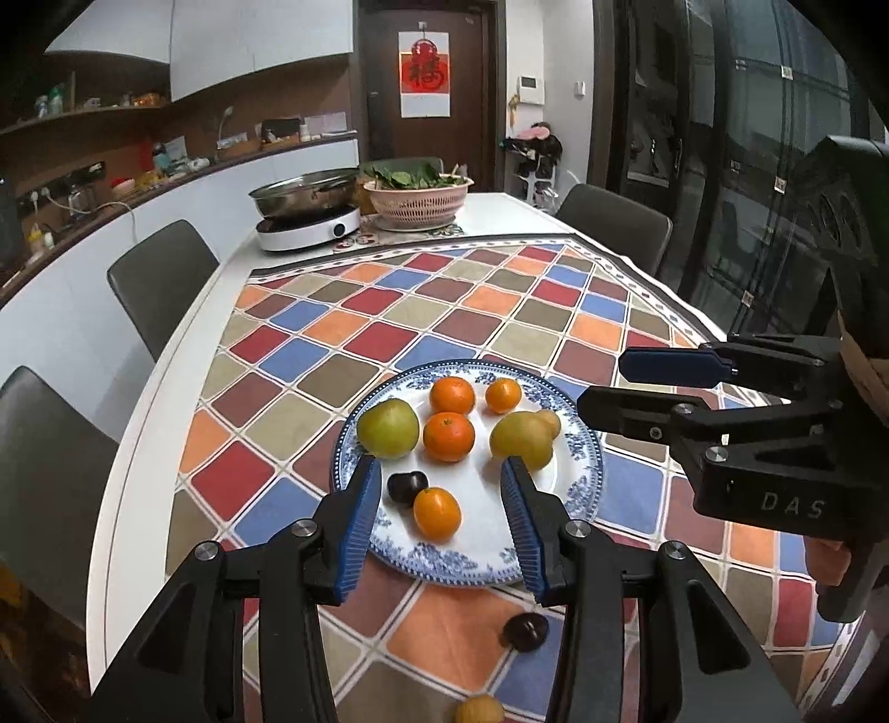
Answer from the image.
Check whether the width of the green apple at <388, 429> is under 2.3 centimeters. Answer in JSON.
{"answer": false}

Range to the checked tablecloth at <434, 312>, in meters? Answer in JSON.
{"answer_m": 0.44}

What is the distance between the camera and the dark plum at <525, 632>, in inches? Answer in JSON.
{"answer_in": 6}

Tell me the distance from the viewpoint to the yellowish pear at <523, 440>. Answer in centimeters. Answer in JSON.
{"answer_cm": 23}

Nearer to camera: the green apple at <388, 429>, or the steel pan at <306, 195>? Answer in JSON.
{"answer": "green apple"}

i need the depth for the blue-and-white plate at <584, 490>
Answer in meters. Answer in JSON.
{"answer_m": 0.23}

